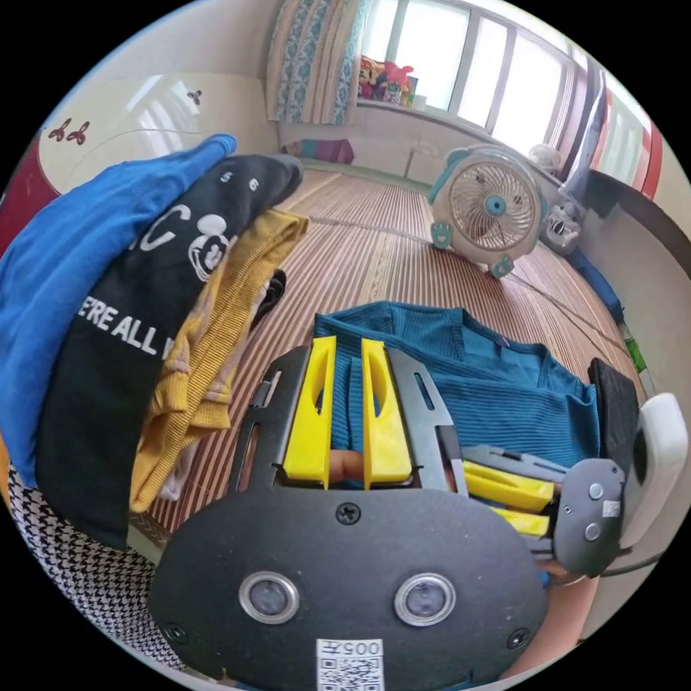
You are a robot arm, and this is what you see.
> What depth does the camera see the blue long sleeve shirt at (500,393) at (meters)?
0.28 m.
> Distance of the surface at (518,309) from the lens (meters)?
0.44 m.
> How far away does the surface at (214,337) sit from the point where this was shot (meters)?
0.18 m.
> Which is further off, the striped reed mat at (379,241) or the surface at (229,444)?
The striped reed mat at (379,241).
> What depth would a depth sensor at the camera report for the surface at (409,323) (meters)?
0.34 m.
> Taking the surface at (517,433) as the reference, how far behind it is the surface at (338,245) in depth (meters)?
0.23 m.
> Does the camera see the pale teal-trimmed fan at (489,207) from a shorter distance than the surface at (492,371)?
Nope.
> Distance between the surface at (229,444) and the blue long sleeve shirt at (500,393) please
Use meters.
0.39 m.
